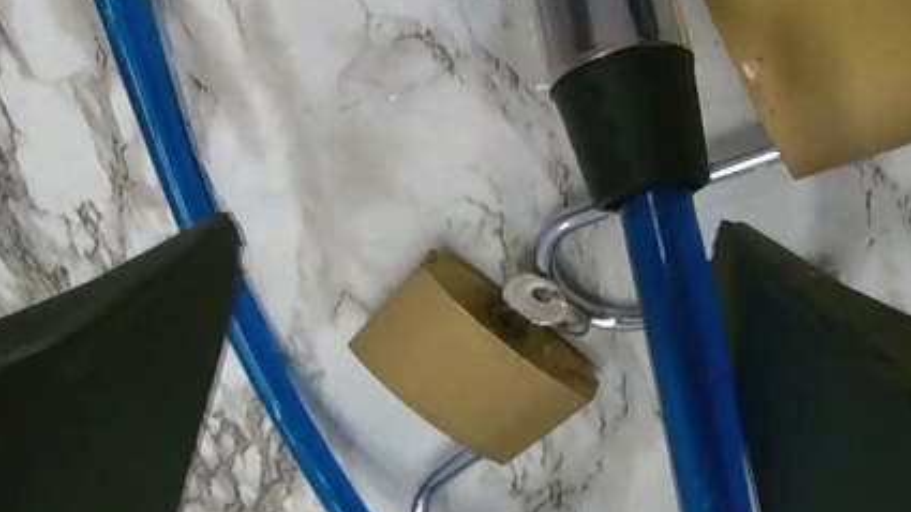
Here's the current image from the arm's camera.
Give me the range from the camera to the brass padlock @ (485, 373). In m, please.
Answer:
The depth is 0.254 meters.
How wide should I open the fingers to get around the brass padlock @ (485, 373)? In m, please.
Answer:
Best guess: 0.064 meters.
